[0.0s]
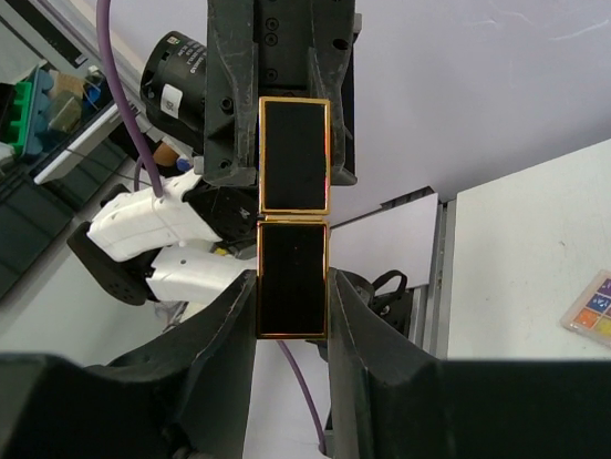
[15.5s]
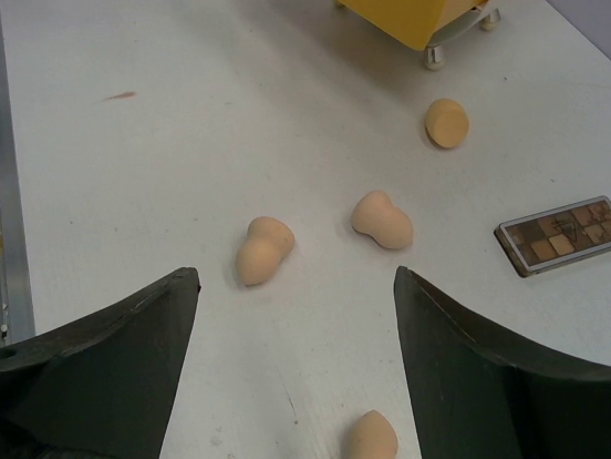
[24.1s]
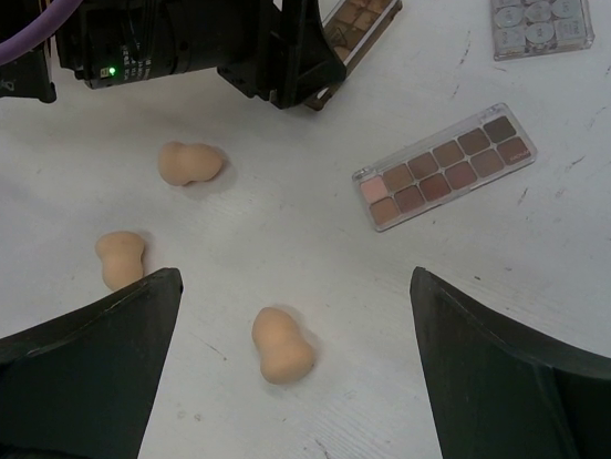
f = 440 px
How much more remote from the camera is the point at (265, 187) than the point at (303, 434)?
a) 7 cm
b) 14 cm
a) 7 cm

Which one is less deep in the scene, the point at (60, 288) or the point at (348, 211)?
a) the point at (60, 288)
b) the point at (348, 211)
b) the point at (348, 211)

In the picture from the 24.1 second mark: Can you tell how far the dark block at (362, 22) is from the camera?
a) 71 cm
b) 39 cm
b) 39 cm

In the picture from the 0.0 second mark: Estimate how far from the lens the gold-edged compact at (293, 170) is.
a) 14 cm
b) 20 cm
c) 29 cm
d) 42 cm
a) 14 cm

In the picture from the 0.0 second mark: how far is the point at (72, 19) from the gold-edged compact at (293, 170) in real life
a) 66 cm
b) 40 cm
a) 66 cm

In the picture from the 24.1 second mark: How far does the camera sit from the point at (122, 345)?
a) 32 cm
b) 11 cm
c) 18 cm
b) 11 cm

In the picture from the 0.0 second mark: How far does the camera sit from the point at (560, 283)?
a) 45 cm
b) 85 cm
a) 45 cm

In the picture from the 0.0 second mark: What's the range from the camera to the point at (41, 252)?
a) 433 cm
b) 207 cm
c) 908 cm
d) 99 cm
b) 207 cm

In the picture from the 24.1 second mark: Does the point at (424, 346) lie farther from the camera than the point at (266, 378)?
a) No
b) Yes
a) No

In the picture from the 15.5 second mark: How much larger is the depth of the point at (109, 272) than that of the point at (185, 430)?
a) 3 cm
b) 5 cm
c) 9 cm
b) 5 cm

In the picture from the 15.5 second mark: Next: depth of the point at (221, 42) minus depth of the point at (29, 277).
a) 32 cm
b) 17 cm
b) 17 cm

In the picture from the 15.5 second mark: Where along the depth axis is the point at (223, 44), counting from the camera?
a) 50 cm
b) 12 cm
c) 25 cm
a) 50 cm

